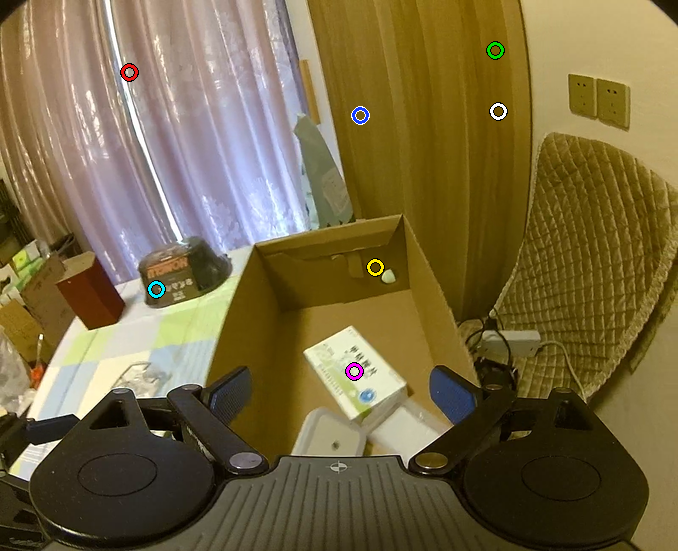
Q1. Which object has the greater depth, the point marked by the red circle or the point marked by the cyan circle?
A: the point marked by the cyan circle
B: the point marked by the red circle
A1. B

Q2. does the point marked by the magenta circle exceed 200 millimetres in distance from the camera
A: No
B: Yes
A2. B

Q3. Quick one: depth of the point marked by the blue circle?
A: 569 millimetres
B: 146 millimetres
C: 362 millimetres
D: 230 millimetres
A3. A

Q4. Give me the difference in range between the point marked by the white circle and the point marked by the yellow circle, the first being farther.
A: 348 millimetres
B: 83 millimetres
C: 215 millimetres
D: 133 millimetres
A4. D

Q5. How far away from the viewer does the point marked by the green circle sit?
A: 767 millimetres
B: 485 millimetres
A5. B

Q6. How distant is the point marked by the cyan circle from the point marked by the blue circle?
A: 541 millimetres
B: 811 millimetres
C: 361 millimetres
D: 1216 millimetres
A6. A

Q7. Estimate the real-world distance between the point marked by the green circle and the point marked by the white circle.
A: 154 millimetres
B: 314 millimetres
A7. A

